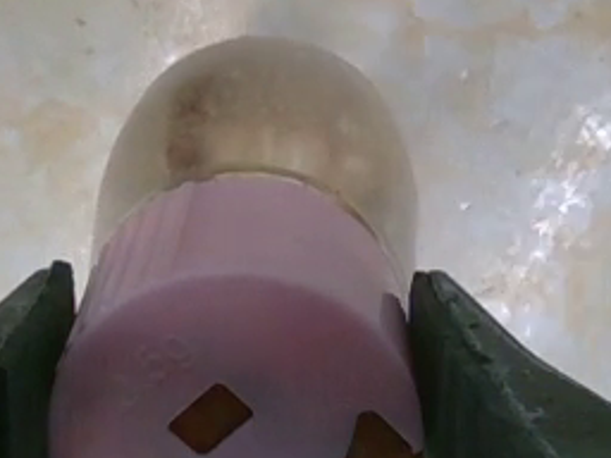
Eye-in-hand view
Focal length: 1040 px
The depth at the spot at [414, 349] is 13.2 cm.
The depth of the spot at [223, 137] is 15.8 cm.
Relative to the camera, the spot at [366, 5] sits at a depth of 28.9 cm.
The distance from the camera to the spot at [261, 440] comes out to 12.4 cm.
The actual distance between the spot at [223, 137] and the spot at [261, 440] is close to 5.2 cm.
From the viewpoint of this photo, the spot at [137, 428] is 12.2 cm away.
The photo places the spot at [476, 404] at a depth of 10.0 cm.
